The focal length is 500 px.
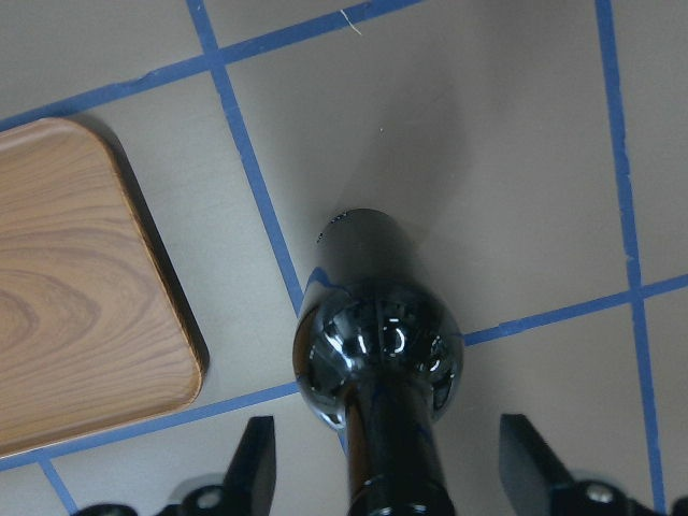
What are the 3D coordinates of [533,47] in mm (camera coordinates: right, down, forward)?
(116, -131, 312)

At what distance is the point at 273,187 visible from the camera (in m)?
0.336

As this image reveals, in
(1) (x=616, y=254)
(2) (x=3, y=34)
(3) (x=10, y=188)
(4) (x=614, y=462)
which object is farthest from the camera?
(4) (x=614, y=462)

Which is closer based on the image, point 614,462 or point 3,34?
point 3,34

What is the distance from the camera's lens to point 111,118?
0.319 m

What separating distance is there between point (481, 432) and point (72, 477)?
0.337 m

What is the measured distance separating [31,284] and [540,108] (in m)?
0.369

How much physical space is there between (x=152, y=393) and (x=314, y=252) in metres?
0.169

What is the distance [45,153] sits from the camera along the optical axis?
323mm

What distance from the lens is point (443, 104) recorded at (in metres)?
0.322

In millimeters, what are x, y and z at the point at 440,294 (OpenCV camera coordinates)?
(67, 27, 363)

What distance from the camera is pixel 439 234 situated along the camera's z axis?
34.9 centimetres

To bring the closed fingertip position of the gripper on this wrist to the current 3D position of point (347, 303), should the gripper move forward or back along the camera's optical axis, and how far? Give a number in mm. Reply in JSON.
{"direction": "forward", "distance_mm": 38}

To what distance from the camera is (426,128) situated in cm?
32.6

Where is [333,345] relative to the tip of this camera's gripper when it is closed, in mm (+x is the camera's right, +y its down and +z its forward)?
(-18, -24, 32)

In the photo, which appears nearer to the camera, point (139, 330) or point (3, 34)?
point (3, 34)

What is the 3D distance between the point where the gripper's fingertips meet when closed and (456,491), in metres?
0.307

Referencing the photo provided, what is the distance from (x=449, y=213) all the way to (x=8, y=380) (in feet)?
1.156

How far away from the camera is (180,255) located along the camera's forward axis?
1.145 feet

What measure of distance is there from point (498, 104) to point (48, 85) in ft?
0.939

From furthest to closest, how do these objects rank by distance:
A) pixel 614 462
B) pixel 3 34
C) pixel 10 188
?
pixel 614 462, pixel 10 188, pixel 3 34

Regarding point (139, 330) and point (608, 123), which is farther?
point (139, 330)

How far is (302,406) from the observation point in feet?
1.283

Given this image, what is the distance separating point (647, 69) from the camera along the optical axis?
1.042 ft

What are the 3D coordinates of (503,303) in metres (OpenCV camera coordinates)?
(0.114, 0.035, 0.367)

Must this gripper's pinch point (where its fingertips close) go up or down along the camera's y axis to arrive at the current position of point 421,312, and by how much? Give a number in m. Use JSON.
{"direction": "up", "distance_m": 0.036}

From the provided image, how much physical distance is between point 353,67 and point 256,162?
0.287 feet
